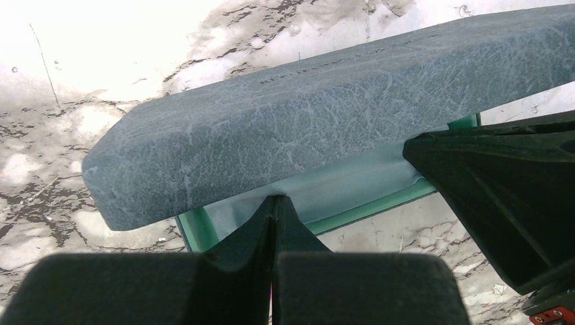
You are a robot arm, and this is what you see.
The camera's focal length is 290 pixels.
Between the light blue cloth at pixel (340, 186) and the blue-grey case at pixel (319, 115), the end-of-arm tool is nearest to the light blue cloth.
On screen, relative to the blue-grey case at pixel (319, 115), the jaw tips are lower.
